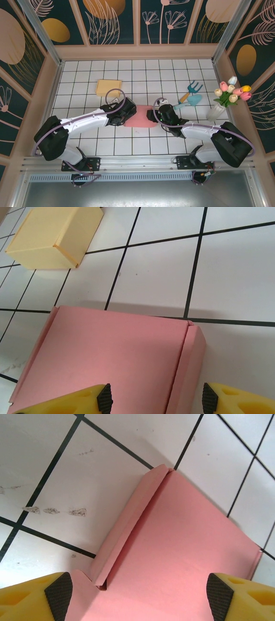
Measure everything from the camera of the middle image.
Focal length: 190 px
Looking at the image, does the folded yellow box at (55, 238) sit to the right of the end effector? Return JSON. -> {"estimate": false}
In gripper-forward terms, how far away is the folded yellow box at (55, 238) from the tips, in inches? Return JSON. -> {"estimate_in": 8.4}
